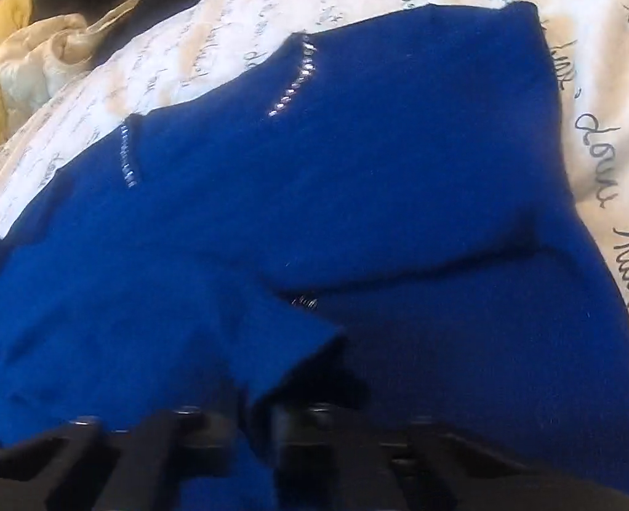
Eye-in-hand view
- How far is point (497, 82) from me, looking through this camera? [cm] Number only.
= 18.6
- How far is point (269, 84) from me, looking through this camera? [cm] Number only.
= 27.0
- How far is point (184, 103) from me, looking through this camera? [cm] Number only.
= 33.7
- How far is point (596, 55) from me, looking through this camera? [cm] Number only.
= 18.0
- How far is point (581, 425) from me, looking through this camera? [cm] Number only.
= 10.9
